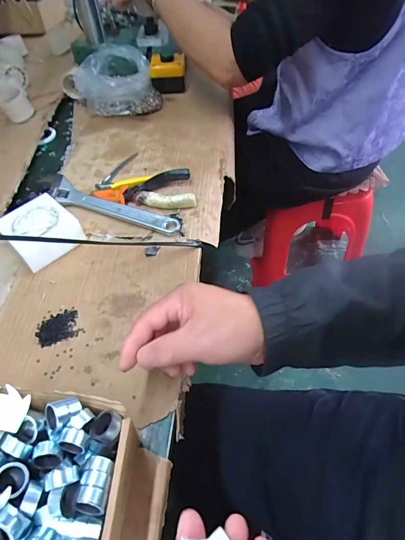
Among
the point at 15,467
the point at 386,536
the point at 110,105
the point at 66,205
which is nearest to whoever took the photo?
the point at 15,467

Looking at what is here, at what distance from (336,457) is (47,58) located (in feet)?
3.360

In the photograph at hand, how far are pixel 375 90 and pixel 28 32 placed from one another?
2.874ft

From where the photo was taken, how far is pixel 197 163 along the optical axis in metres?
0.587

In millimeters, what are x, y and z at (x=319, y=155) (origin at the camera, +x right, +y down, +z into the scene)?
(258, -253, 773)

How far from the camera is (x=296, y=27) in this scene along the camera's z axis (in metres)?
0.586

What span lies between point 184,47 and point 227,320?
52.1 cm

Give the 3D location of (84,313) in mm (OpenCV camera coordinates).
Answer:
(-140, 51, 416)

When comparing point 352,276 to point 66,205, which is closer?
point 352,276

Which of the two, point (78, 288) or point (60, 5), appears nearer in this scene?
point (78, 288)

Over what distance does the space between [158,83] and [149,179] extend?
0.305 metres

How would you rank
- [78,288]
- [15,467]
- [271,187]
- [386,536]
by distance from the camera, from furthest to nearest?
1. [271,187]
2. [78,288]
3. [386,536]
4. [15,467]

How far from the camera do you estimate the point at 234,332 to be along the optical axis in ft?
0.956

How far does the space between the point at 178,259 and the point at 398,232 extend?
126.6cm

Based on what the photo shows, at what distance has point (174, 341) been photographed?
0.294 m

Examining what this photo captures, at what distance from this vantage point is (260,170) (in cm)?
77.5

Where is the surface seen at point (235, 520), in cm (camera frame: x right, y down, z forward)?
(2.2, 16.6, 23.4)

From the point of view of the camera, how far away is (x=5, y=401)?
27.9cm

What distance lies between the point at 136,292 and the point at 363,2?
1.821 feet

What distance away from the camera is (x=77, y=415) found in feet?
0.893

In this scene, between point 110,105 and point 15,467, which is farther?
point 110,105

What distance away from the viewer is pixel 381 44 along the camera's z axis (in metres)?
0.608

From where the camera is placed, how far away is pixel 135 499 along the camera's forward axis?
11.87 inches
